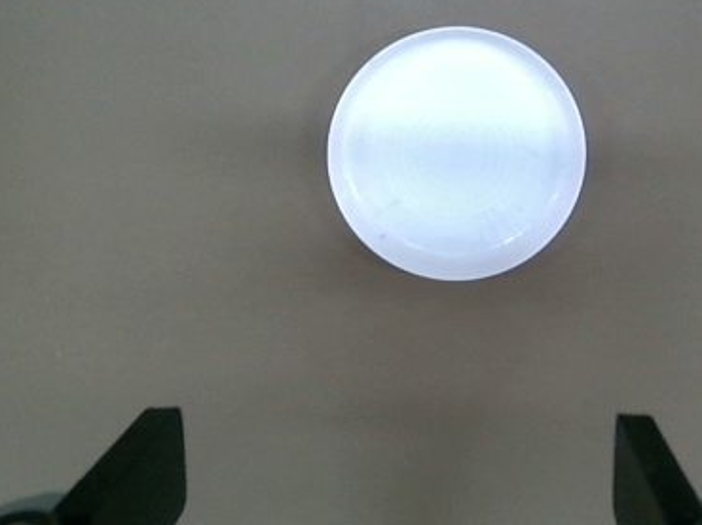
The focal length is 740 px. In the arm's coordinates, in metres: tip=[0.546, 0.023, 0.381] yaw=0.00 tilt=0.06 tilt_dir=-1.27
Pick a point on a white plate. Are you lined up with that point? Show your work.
White plate: at (456, 141)
Spot straight below the gripper: (425, 157)
Offset right in the image ≈ 0.022 m
Offset up in the image ≈ 0.012 m
Image right, in the arm's axes = (cos(yaw), sin(yaw)) = (cos(0.00), sin(0.00)) = (1.000, 0.000)
Image up, in the arm's axes = (-sin(yaw), cos(yaw)) = (0.000, 1.000)
Move = offset right · image right + offset up · image up = 0.022 · (1.000, 0.000) + 0.012 · (0.000, 1.000) = (0.022, 0.012) m
Target = tip + move = (0.546, 0.023) + (0.022, 0.012) = (0.568, 0.035) m
Length of the move = √(0.022² + 0.012²) = 0.025 m
Lined up (within 0.02 m)? 0.025 ≥ 0.02, so no
